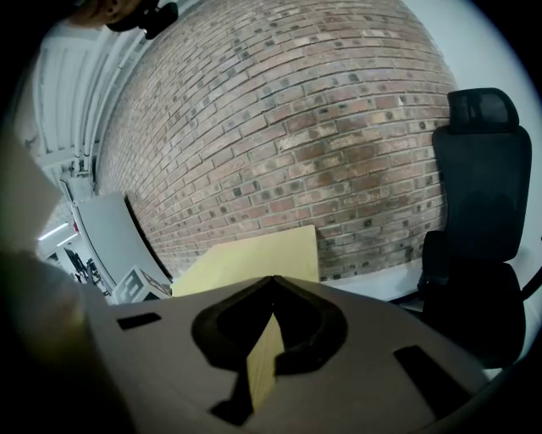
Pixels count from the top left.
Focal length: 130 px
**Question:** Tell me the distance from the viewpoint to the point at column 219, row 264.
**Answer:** 0.505 meters

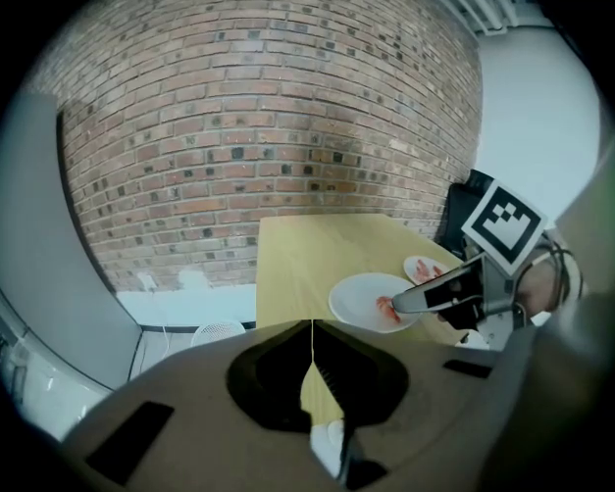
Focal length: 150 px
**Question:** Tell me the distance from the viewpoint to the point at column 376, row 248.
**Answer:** 0.402 meters

